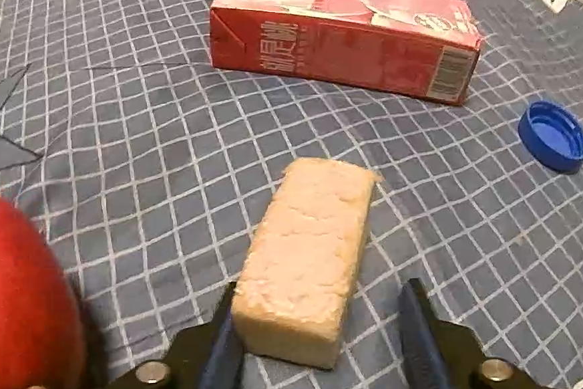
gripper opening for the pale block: 0.03 m
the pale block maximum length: 0.06 m
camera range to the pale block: 0.10 m
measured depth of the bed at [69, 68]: 0.18 m
